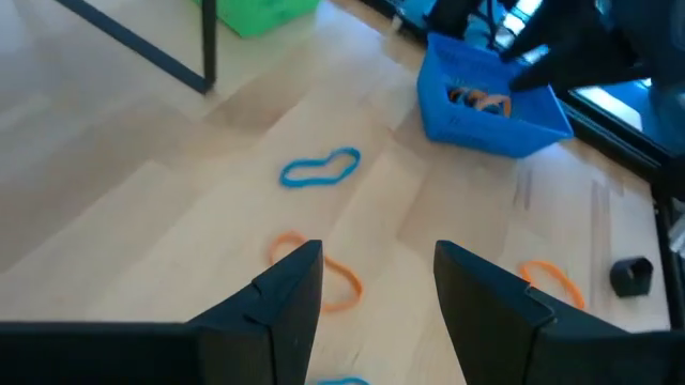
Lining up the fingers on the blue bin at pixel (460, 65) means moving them 0.121m right and 0.061m up.
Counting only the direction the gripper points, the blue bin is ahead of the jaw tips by 0.329m.
